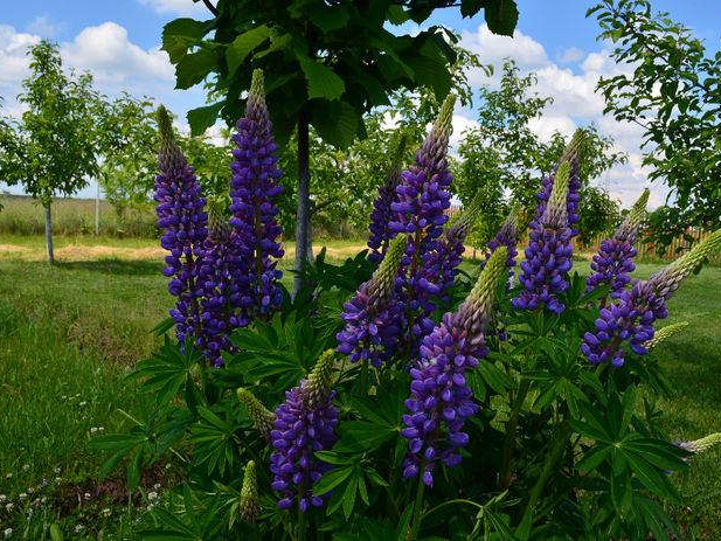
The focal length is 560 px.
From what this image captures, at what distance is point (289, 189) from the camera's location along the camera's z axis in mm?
6938

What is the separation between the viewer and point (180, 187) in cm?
244

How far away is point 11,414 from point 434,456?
4070 mm

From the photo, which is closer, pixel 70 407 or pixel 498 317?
pixel 498 317

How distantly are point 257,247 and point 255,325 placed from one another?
0.33 m

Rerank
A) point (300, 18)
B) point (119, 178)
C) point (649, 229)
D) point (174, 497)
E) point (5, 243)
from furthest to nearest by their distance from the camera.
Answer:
point (5, 243) > point (119, 178) > point (649, 229) > point (174, 497) > point (300, 18)

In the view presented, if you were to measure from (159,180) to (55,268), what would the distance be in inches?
612

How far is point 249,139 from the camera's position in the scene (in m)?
2.27

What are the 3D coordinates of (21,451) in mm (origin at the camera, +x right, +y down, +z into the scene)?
(-2375, 1271, 3970)

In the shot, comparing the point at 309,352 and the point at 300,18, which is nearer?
the point at 309,352

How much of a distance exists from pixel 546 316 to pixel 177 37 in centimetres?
198

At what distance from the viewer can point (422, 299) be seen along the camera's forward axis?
1946mm

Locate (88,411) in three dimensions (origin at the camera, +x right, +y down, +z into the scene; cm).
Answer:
(-219, 114, 453)

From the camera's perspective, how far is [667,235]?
620 cm

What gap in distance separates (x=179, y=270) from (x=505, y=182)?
899 centimetres

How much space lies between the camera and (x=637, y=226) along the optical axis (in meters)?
2.22

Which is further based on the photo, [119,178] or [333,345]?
[119,178]

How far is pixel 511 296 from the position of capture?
7.05 ft

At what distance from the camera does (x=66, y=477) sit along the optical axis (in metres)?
3.83

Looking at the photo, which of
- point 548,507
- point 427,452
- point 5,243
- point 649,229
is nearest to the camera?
point 427,452

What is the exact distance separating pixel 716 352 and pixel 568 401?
8946 millimetres

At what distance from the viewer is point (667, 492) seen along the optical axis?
1.65m

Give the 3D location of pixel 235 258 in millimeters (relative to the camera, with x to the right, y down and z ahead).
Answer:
(-519, -49, 2328)
